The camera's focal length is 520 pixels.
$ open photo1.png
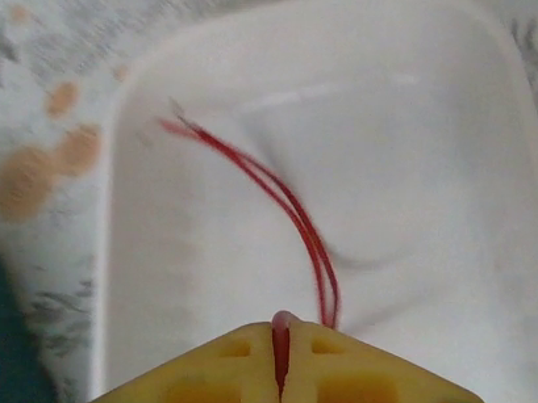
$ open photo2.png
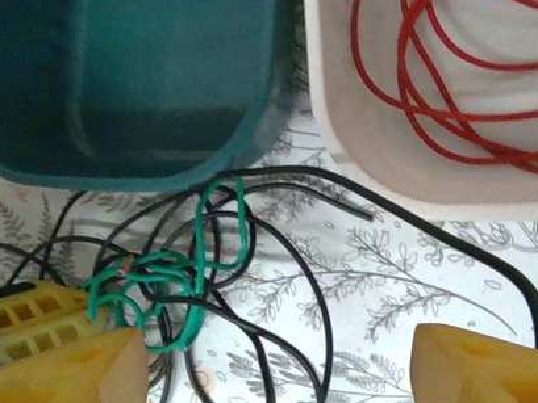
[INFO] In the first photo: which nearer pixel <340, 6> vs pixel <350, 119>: pixel <340, 6>
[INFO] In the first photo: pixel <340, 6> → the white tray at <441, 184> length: 9.1 centimetres
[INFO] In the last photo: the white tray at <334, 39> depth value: 20.0 centimetres
